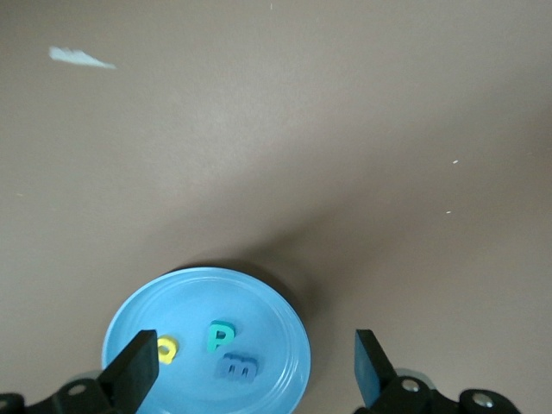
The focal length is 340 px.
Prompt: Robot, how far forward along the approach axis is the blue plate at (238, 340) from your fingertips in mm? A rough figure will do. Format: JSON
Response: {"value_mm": 166}

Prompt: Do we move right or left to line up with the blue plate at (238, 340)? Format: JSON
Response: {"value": "left"}

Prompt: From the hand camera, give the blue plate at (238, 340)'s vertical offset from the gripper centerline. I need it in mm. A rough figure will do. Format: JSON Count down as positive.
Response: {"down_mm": 84}

